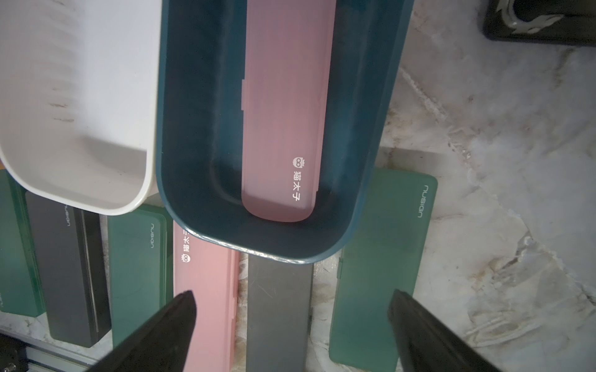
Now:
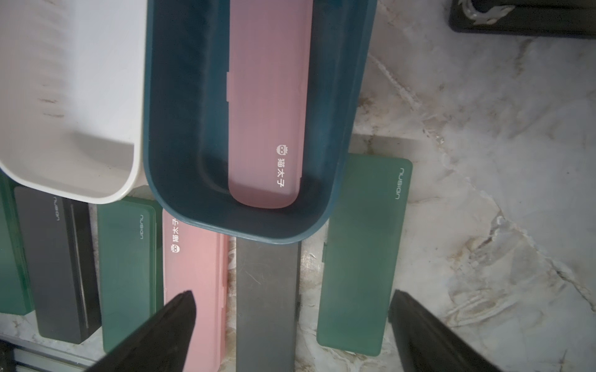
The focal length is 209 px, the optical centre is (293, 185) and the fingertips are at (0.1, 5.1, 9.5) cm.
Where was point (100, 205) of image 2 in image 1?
[111, 215]
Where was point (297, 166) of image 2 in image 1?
[313, 180]
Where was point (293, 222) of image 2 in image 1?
[309, 238]
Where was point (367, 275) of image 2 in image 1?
[384, 293]
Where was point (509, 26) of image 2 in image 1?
[550, 35]
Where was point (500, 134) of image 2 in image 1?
[533, 149]
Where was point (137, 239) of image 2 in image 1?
[147, 248]
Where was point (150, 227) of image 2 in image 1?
[161, 236]
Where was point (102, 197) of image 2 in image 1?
[113, 208]
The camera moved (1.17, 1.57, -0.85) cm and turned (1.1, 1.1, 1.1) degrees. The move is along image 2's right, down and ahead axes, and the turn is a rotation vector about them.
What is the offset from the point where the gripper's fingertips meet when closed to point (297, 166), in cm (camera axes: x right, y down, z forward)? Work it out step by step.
Same point in image 1: (313, 180)
Lens distortion: small, but non-square pixels can throw off triangulation
Estimated depth ~ 20.0 cm
Right of the camera = (x - centre x) * depth / focal length = (297 - 293) * 20.0 / 209 = 0.4 cm
Down from the camera = (y - centre y) * depth / focal length = (166 - 185) * 20.0 / 209 = -1.8 cm
Offset = (right, down, depth) - fingertips = (0.4, -1.8, 20.0) - (0.1, 5.1, 9.5) = (0.3, -6.9, 10.5) cm
Would closing now pinch that exact spot? no
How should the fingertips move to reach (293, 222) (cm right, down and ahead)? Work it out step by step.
Same point in image 1: (309, 238)
Lens distortion: small
Corrected for the turn = (309, 238) rotated by (-1.1, -1.1, -1.1) degrees = (306, 242)
Shift in y = 242 - 222 = 20 px
Pixels from centre = 242 - 185 = 57 px
Depth = (focal length * move down - pixels from centre * move ahead) / shift = (209 * 1.57 - 57 * (-0.85)) / 20 = (328.13 - (-48.45)) / 20 = 376.58 / 20 = 18.8 cm
Right of the camera ~ 0.0 cm
Down from the camera ~ 3.1 cm
Offset = (right, down, depth) - fingertips = (0.0, 3.1, 18.8) - (0.1, 5.1, 9.5) = (-0.1, -2.0, 9.3) cm
Would closing now pinch that exact spot? no
